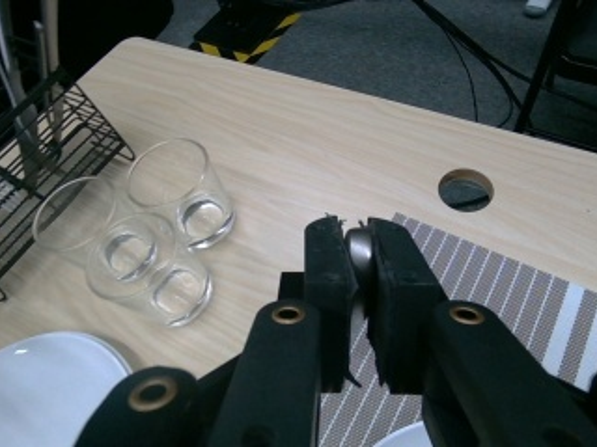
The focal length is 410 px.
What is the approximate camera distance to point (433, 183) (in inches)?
15.18

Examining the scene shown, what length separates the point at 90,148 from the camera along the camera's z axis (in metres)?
0.50

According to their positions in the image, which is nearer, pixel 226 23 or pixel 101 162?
pixel 101 162

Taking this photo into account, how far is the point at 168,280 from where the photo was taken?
359 millimetres

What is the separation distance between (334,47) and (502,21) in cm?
60.9

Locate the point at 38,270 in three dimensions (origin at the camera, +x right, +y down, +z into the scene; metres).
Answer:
(-0.268, 0.049, 0.428)

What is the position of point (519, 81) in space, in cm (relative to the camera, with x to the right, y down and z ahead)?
(70.6, -45.6, 125.4)

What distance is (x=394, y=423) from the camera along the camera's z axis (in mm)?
288

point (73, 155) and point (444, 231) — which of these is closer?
point (444, 231)

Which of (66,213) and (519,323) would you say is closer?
(519,323)

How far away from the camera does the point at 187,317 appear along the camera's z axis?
356 mm

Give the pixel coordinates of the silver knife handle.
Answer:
(357, 250)

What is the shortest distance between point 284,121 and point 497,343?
0.43 metres

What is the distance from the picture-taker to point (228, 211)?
0.40 meters

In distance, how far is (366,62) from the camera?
143.8 cm

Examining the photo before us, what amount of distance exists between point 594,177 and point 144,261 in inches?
16.00

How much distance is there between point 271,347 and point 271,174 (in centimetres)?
37.7

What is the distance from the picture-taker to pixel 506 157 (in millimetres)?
385
